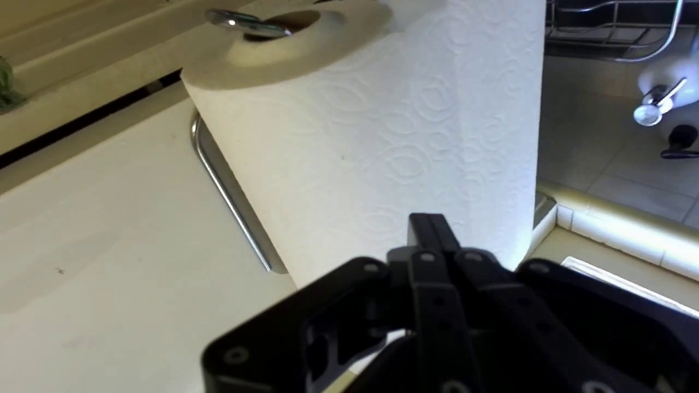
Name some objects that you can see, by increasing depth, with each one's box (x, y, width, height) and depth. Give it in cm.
white paper towel roll: [182, 0, 362, 287]; 18.9 cm
metal paper towel holder: [205, 9, 87, 30]; 19.0 cm
metal paper towel holder: [191, 114, 97, 160]; 28.5 cm
soap dispenser: [633, 38, 66, 89]; 48.9 cm
metal dish rack: [546, 0, 153, 63]; 57.2 cm

